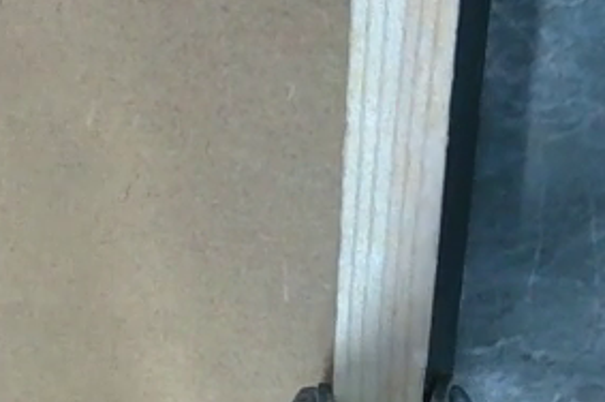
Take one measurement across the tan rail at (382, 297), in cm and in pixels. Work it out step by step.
True span ≈ 1.5 cm
Edges: (336, 296), (432, 300)
Span in the image = √((432 − 336)² + (300 − 296)²) = 96 px
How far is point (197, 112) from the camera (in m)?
0.15
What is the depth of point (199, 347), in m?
0.16
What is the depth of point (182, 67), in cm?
14.6
